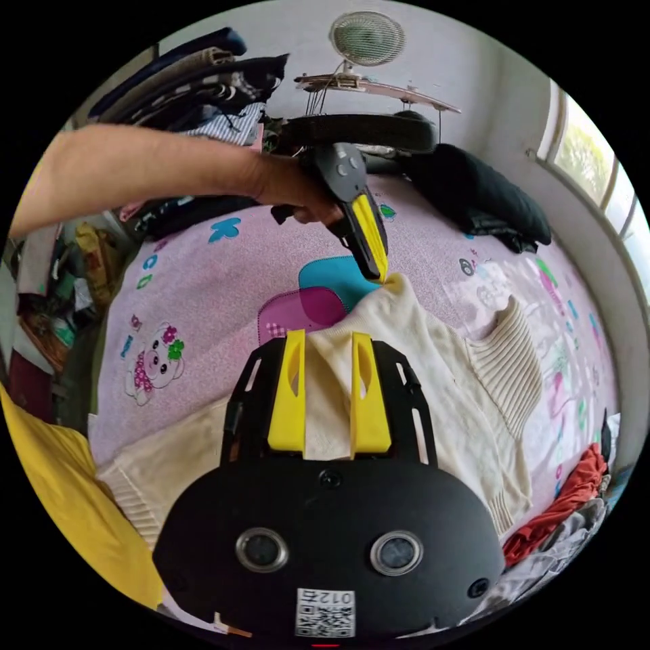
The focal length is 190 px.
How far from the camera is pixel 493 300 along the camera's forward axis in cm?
30.9

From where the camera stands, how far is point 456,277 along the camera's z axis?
0.33 metres

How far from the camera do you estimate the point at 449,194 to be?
1.206ft

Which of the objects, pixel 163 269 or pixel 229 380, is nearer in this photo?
pixel 229 380

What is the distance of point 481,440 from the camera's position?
7.35 inches

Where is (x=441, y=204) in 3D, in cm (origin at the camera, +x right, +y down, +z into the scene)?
(32.4, -35.2, 40.6)

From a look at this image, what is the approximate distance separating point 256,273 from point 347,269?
0.15 m

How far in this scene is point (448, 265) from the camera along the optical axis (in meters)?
0.34

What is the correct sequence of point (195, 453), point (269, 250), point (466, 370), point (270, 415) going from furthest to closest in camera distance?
point (269, 250), point (466, 370), point (195, 453), point (270, 415)

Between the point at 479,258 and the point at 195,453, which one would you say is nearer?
the point at 195,453

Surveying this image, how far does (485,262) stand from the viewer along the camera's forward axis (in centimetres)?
36.9

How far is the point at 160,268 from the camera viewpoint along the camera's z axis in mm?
294

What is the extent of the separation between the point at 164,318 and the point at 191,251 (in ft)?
0.54

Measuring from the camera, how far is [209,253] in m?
0.32

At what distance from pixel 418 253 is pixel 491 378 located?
27.4 centimetres

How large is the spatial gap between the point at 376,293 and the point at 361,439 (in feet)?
0.70

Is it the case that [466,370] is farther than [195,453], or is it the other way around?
[466,370]

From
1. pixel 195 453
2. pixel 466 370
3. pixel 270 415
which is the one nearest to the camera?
pixel 270 415

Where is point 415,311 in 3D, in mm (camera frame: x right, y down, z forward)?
(124, -27, 246)

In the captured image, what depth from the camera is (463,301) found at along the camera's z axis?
299mm

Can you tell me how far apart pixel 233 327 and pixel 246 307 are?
35mm

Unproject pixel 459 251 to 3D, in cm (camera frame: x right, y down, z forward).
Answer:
(32.5, -19.2, 37.2)

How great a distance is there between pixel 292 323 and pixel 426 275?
26.1 cm
